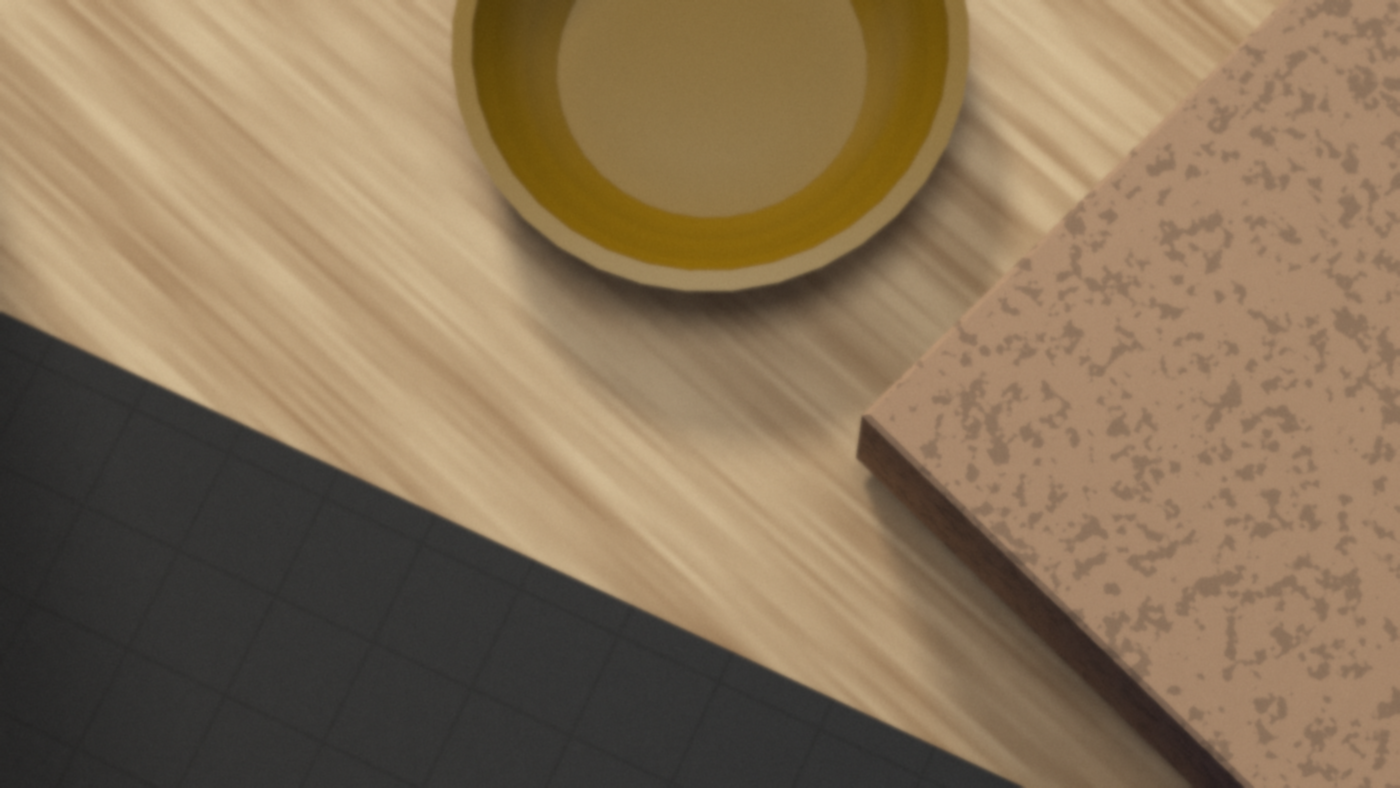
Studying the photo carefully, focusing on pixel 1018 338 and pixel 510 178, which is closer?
pixel 1018 338

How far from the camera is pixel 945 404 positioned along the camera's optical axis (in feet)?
1.213

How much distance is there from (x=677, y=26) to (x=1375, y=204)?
109 millimetres

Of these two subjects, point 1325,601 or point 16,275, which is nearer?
point 1325,601

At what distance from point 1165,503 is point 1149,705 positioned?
27 millimetres

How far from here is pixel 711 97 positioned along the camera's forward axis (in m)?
0.411

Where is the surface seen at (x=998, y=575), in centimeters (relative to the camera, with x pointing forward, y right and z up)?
(38.1, 4.2, -2.6)

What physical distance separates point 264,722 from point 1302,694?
0.148 m

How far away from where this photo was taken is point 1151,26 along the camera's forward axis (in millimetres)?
416

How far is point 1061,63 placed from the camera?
0.415 metres

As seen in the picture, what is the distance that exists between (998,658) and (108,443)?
0.136 meters

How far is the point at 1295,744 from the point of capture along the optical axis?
1.176 feet

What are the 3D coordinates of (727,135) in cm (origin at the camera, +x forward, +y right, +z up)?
(41.0, 0.4, 3.9)

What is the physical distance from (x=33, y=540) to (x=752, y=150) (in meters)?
0.122

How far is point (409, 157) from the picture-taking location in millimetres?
415

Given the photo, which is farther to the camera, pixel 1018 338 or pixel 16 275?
pixel 16 275

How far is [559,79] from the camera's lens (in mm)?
412

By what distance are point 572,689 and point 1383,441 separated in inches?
4.73

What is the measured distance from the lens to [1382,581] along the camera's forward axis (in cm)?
36.3

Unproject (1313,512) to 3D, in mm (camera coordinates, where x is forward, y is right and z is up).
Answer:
(365, 83, -16)

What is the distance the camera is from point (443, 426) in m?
0.405
